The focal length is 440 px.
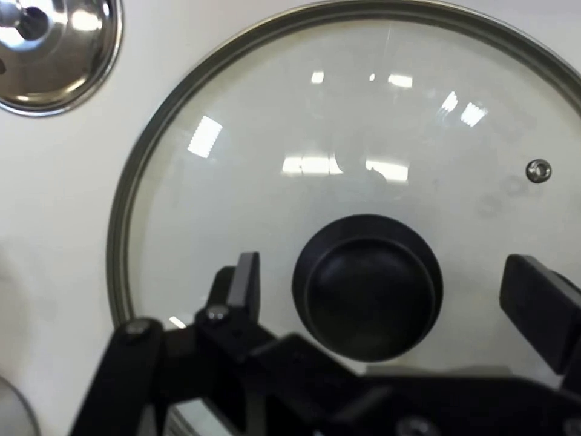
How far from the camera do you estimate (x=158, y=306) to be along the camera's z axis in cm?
23.2

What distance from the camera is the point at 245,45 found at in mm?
213

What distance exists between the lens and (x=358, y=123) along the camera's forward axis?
211 mm

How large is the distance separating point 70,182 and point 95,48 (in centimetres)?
7.0

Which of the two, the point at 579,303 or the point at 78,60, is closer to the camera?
the point at 579,303

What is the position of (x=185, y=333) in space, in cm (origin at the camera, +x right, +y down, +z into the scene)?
(-2.7, 3.0, 11.5)

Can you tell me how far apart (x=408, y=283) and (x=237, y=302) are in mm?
65

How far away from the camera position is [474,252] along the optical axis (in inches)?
8.15

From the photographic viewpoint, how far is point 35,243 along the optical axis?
240 millimetres

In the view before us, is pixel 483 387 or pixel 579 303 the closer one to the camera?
pixel 483 387

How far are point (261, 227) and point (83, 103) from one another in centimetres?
11.3

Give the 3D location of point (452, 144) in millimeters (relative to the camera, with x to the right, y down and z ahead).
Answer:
(75, -34, 205)

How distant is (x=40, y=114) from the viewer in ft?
0.77

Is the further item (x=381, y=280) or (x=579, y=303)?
(x=381, y=280)

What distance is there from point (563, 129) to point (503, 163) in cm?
2.9

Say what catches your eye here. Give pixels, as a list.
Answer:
- clear lid [247,200]

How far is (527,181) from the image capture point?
20.2 centimetres

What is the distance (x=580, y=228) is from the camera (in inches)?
7.86
